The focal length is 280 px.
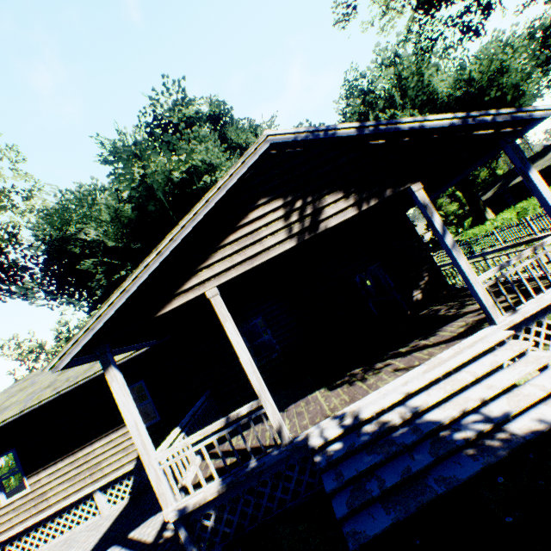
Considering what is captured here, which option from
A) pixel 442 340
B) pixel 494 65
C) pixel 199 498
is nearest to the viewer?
pixel 199 498

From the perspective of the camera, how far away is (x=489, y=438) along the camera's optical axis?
168 inches

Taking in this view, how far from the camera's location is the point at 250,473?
516 cm

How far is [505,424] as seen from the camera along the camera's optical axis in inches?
172

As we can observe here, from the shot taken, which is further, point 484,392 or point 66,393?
point 66,393

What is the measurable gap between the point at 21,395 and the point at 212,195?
12301mm

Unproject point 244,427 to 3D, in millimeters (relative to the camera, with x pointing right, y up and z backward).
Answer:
(-864, -4294, -7785)

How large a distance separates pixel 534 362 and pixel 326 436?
151 inches

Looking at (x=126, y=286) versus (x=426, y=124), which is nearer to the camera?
(x=126, y=286)

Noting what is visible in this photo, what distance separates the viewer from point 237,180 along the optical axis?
219 inches

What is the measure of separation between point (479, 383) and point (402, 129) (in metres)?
5.15

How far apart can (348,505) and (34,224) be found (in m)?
23.6

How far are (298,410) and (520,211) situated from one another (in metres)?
25.1

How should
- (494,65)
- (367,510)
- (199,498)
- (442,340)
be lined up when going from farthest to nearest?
(494,65)
(442,340)
(199,498)
(367,510)

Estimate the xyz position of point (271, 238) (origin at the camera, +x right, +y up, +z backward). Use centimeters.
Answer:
(-8, 80, -590)

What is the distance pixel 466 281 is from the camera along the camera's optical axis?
5.92 meters

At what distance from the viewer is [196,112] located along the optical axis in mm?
26297

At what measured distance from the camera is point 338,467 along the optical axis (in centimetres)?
477

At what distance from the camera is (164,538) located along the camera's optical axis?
6.46 meters

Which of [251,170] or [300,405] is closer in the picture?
[251,170]

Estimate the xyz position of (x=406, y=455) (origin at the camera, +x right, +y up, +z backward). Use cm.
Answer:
(215, -295, -451)

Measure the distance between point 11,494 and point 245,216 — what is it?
16.0 metres

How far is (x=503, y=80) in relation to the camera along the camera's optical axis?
25.0 metres
